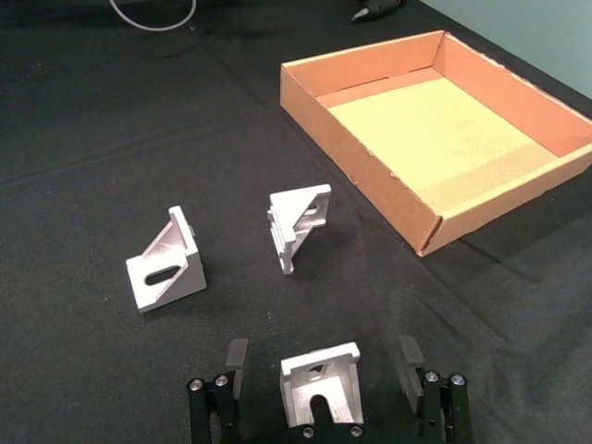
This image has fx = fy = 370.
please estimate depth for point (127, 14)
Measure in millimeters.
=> around 440 mm
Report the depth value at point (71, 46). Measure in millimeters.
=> around 384 mm
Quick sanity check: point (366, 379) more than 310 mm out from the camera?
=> no
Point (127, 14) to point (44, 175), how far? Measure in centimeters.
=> around 27.9 cm
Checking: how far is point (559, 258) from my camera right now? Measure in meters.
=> around 0.259 m
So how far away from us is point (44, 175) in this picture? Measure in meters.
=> around 0.268 m
